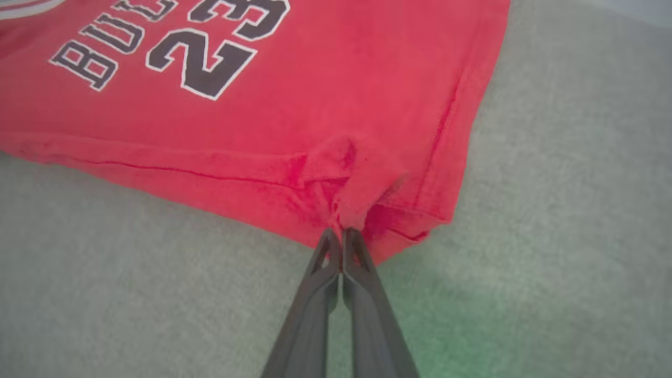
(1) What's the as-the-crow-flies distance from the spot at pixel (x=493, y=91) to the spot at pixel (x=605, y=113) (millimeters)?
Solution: ~67 mm
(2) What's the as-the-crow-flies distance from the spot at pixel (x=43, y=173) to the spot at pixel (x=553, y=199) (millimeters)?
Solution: ~309 mm
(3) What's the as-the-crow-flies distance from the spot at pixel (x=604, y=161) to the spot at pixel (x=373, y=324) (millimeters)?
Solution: ~160 mm
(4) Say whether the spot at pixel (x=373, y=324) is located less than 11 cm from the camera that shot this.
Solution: Yep
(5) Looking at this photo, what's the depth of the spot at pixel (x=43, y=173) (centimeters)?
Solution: Around 16.6 cm.
